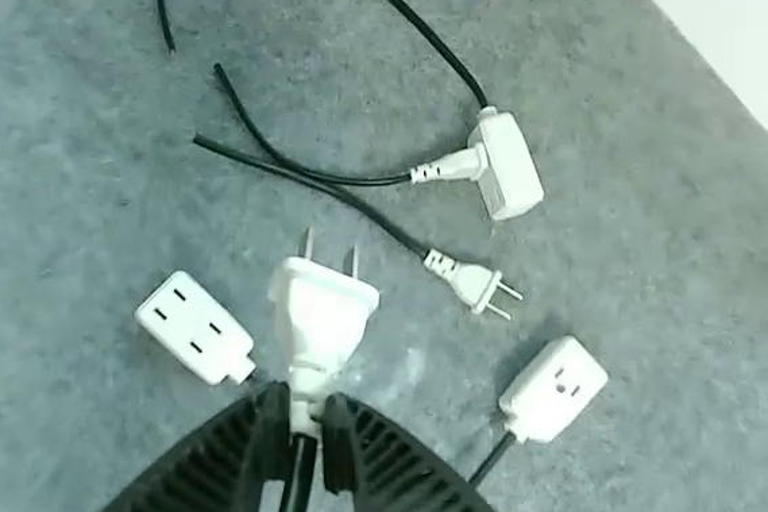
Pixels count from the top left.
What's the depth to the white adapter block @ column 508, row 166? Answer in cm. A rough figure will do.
30 cm
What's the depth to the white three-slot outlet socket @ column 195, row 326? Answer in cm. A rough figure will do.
27 cm
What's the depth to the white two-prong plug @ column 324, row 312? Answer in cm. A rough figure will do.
14 cm
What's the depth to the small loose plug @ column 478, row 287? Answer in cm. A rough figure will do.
31 cm
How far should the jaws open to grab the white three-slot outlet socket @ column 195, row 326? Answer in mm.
30 mm
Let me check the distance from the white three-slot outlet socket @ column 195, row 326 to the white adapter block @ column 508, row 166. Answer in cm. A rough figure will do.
17 cm
